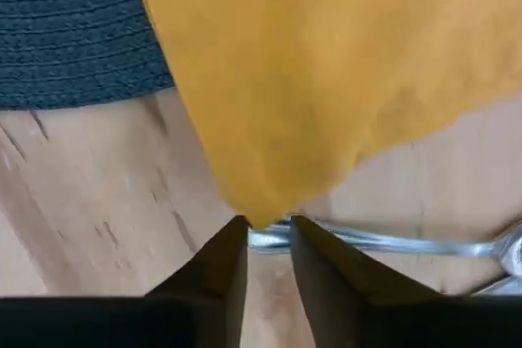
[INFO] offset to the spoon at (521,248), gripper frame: right: 0.117 meters, down: 0.026 meters and forward: 0.025 meters
